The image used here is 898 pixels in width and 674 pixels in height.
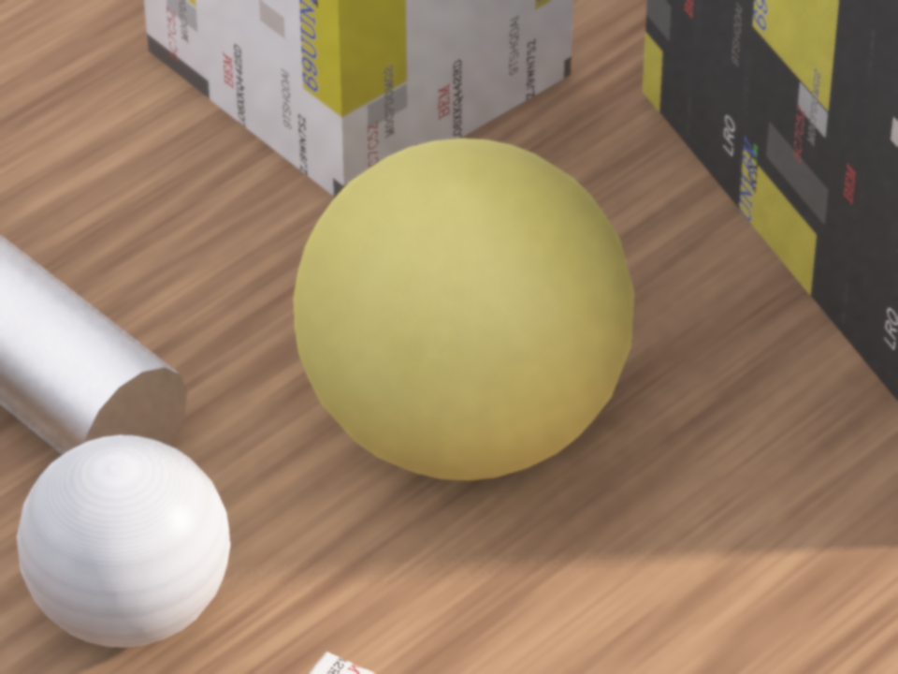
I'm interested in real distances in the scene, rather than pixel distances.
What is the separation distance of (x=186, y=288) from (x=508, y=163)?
99 millimetres

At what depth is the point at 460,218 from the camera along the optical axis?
0.651 metres

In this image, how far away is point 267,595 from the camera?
67.1cm

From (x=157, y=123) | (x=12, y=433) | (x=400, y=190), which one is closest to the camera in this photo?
(x=400, y=190)

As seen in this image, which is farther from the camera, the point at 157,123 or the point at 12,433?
the point at 157,123

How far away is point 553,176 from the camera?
66.7 cm

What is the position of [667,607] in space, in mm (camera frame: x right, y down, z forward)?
(42, 52, 668)

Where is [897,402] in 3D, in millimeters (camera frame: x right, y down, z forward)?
(92, 13, 708)

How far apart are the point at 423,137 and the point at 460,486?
99 mm

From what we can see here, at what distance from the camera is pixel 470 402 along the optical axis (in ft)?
2.137

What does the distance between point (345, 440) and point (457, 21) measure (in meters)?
0.101

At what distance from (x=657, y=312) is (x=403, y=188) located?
90 mm

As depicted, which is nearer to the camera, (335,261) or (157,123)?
(335,261)

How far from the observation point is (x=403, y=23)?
0.731 m

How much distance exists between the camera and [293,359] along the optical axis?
718 mm

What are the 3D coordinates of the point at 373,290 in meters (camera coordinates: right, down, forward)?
(-0.014, -0.009, 0.651)

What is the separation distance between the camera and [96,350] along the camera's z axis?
682 mm

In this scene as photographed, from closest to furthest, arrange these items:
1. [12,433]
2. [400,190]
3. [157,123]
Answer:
[400,190] < [12,433] < [157,123]

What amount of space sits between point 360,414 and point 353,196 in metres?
0.042

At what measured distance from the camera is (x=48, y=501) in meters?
0.641

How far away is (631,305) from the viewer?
673 mm

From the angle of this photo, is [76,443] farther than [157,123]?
No

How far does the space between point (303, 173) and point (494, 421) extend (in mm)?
123
